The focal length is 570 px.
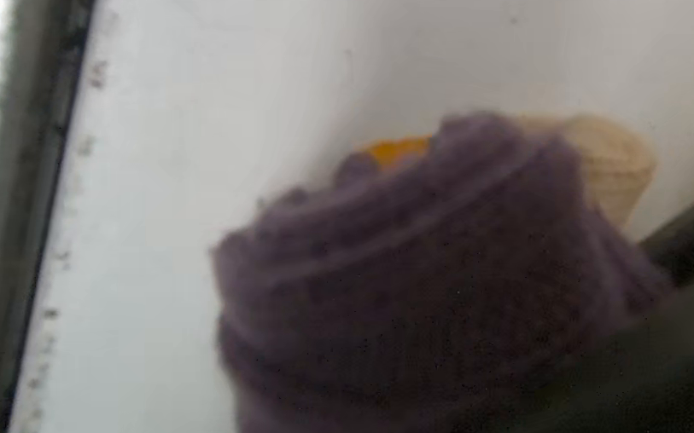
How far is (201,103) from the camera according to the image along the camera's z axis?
0.261ft

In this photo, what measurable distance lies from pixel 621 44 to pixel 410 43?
0.113 feet

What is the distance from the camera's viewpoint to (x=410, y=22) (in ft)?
0.264

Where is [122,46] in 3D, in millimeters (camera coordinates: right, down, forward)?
(-25, -18, 78)

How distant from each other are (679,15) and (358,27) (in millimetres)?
52

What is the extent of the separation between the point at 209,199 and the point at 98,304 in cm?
1.8

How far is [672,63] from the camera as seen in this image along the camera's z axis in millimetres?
87

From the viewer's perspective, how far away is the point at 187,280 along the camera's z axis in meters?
0.083

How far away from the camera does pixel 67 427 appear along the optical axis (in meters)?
0.085

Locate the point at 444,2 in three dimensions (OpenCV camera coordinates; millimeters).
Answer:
(14, -28, 80)

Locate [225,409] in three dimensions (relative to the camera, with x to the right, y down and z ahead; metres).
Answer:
(-0.016, 0.026, 0.087)

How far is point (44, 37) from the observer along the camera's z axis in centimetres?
7.7

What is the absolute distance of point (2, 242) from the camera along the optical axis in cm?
8.0

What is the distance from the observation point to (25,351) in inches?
3.29

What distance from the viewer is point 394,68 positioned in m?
0.081

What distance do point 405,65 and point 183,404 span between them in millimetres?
54
